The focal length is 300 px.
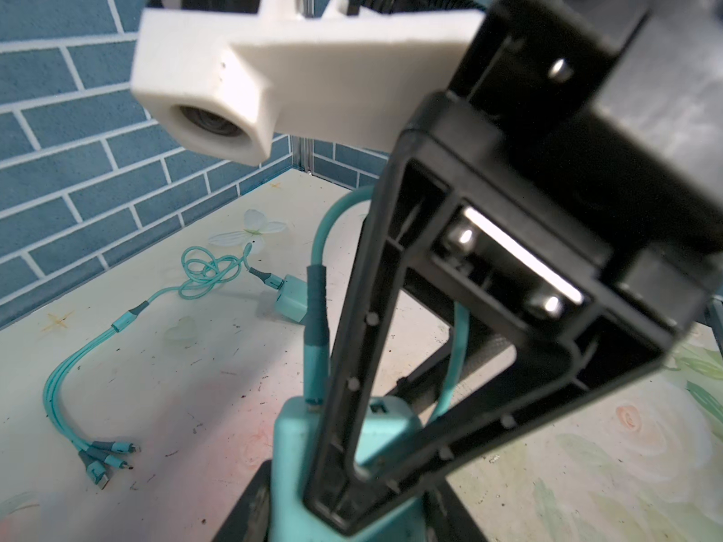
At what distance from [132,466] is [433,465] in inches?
11.06

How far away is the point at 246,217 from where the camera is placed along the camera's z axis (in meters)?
0.497

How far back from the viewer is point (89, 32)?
1.037ft

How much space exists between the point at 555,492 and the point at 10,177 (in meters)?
0.587

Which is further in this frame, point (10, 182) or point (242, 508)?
point (10, 182)

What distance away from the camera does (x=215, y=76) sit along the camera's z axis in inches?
2.85

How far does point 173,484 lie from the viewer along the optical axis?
22.2 centimetres

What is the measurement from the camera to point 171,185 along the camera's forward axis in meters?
0.454

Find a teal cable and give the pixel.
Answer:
(316, 305)

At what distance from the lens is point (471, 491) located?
0.248 metres

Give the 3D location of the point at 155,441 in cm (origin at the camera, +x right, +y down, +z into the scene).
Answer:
(-17.9, 13.8, 24.3)

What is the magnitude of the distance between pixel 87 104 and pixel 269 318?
295mm

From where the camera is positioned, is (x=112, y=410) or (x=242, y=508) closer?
(x=242, y=508)

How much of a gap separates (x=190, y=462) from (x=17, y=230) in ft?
1.004

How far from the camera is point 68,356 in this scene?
28.9cm

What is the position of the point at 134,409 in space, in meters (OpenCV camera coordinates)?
(-0.210, 0.119, 0.261)

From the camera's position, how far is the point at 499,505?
0.800ft

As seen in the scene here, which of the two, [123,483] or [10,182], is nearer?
[123,483]
